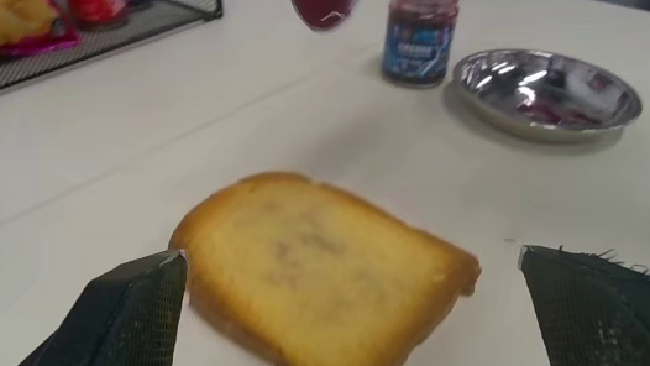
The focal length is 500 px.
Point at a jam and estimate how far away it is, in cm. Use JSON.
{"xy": [424, 5], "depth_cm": 38.4}
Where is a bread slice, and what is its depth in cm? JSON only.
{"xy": [307, 273], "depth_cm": 22.5}
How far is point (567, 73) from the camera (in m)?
0.41
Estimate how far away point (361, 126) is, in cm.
38.1
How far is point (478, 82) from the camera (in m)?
0.41
